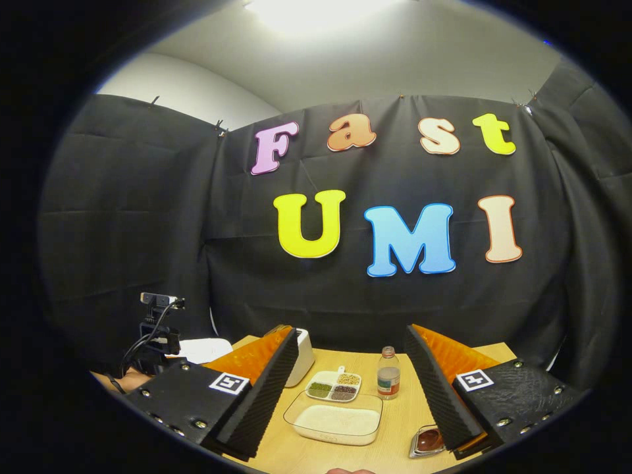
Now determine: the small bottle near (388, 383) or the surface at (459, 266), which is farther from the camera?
The surface at (459, 266), it's more distant.
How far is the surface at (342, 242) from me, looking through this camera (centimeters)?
It's 84 cm away.
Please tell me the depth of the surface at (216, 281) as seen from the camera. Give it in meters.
It's 0.98 m away.
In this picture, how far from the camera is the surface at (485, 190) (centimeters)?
That's 64 cm.
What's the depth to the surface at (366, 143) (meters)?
It's 0.85 m away.
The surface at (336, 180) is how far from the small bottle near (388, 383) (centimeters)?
Approximately 85 cm.
